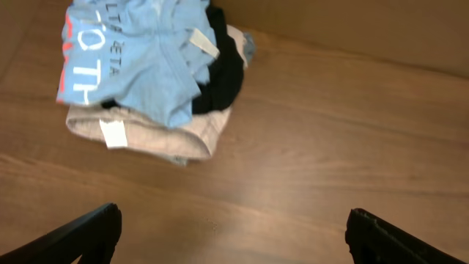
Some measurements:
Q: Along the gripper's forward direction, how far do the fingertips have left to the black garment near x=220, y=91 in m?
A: 0.294 meters
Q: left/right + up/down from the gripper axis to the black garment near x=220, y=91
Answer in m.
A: Left by 0.023 meters; down by 0.034 meters
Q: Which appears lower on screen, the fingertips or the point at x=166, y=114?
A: The fingertips
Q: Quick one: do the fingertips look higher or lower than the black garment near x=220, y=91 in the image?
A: Lower
